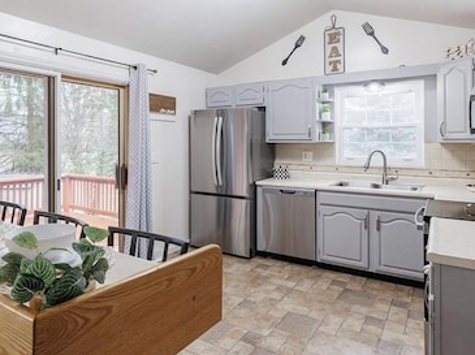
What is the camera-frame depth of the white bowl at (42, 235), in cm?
88.5
